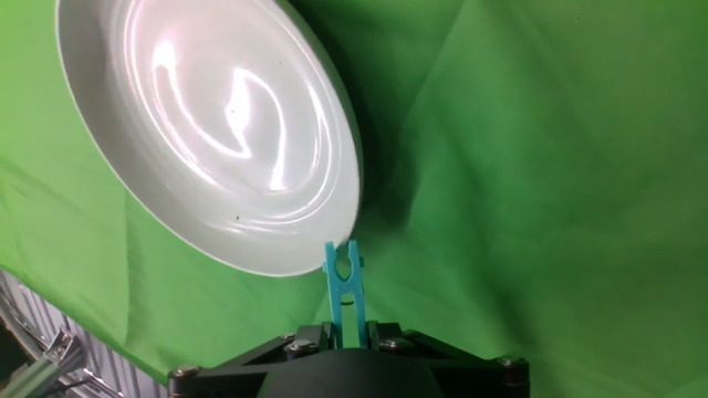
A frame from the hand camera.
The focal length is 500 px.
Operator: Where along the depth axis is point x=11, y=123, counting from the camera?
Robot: 0.431 m.
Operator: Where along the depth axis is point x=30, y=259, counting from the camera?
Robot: 0.601 m.
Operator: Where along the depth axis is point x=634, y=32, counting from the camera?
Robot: 0.166 m.
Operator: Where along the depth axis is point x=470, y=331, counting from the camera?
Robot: 0.287 m.
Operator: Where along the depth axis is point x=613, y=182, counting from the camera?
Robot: 0.198 m.
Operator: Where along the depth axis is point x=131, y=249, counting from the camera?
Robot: 0.448 m.
